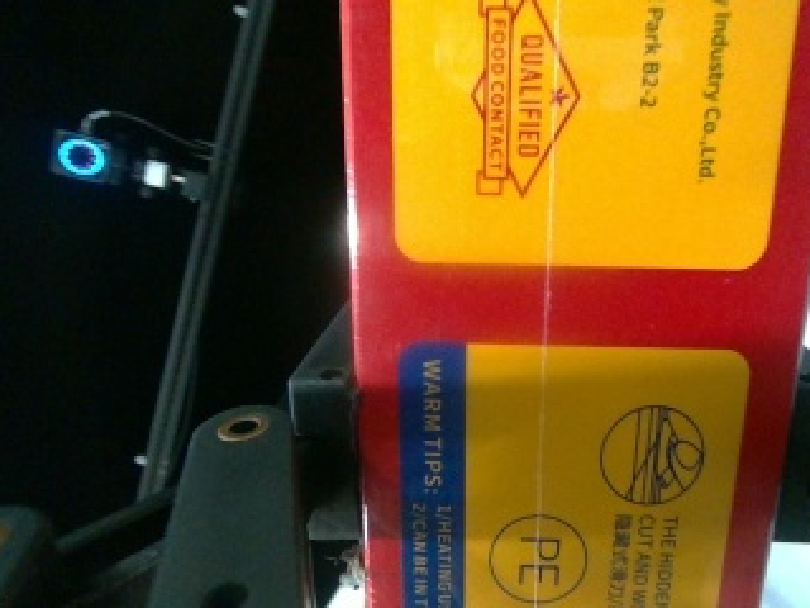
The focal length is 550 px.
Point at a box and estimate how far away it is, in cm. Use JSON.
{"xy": [585, 254], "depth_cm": 6.7}
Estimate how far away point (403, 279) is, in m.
0.069
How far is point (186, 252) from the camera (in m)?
0.984
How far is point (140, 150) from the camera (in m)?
0.923
